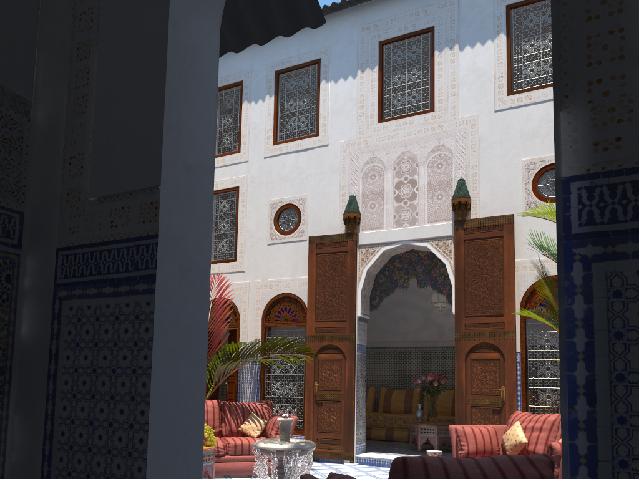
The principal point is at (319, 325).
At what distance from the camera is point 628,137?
773mm

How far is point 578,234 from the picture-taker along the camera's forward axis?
2.59 ft

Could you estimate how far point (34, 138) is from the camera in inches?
56.1

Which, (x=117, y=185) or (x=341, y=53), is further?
(x=341, y=53)

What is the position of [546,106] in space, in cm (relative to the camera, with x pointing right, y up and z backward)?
(220, 212, -530)

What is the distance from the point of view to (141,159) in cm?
121

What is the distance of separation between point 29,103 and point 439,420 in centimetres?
640

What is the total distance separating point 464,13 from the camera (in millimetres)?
5779

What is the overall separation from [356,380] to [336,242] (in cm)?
156

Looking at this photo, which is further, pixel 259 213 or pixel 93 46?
pixel 259 213

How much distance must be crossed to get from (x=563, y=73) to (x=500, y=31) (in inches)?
222

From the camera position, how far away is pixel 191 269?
104cm

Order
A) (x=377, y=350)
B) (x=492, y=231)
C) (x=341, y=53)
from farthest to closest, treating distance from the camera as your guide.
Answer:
(x=377, y=350)
(x=341, y=53)
(x=492, y=231)

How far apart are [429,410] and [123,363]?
18.5 feet

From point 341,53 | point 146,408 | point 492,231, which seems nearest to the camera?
point 146,408

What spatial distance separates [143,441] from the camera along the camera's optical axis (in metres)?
1.13

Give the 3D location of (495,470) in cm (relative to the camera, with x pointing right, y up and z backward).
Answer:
(52, -43, -162)

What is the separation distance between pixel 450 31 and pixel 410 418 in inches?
181

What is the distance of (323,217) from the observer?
20.8ft

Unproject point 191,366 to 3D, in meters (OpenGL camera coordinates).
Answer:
(-0.24, -0.08, -1.04)

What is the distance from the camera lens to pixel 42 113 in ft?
4.67

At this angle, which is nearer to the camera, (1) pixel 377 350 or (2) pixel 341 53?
(2) pixel 341 53

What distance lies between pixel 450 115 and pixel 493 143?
0.59m
